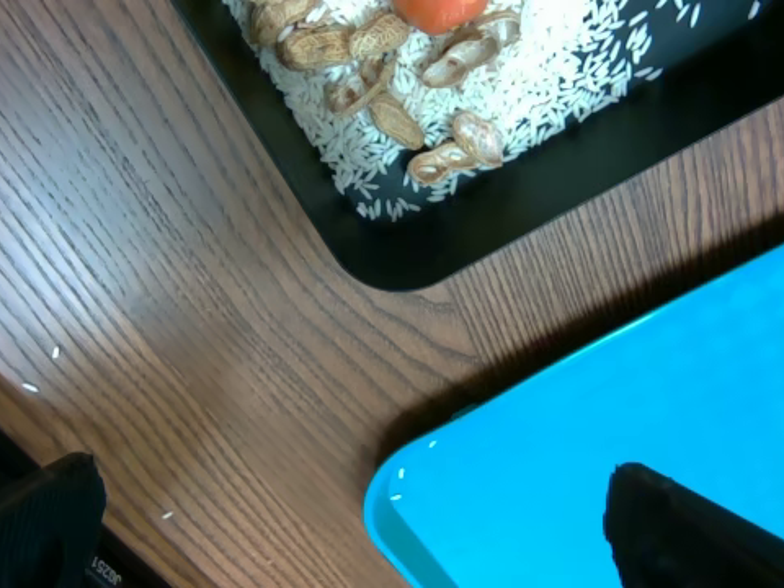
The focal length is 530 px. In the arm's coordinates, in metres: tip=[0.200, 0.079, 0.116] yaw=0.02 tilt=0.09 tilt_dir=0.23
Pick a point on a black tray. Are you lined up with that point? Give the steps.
Black tray: pixel (743, 62)
Where the gripper would land: (326, 249)
Offset right in the image ≈ 0.136 m
Offset up in the image ≈ 0.068 m
Image right, in the arm's axes = (cos(yaw), sin(yaw)) = (cos(0.02), sin(0.02)) = (1.000, 0.020)
Image up, in the arm's axes = (-sin(yaw), cos(yaw)) = (-0.020, 1.000)
Move = offset right × image right + offset up × image up = 0.136 × (1.000, 0.020) + 0.068 × (-0.020, 1.000) = (0.135, 0.071) m
Target = tip + move = (0.200, 0.079) + (0.135, 0.071) = (0.335, 0.150) m
Distance to move = √(0.135² + 0.071²) = 0.153 m
Lined up (within 0.02 m)? 0.153 ≥ 0.02, so no
